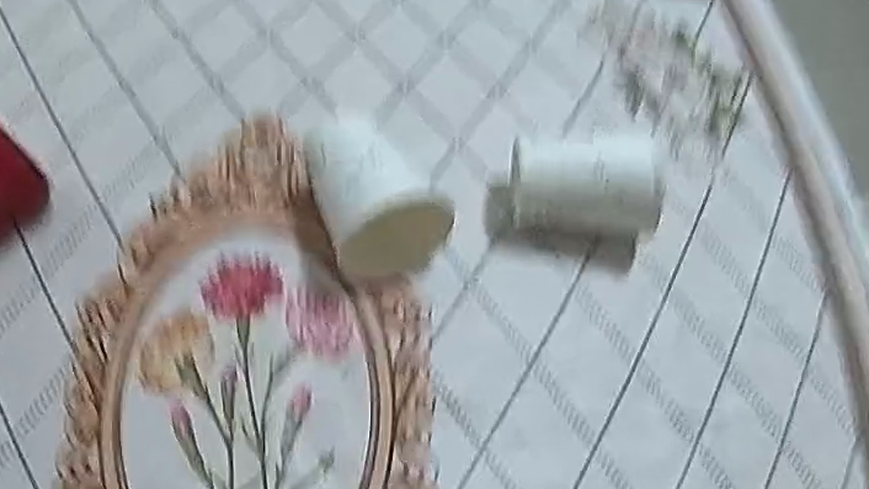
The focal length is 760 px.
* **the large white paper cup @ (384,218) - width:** 6.4cm.
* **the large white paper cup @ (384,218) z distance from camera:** 42.1cm.
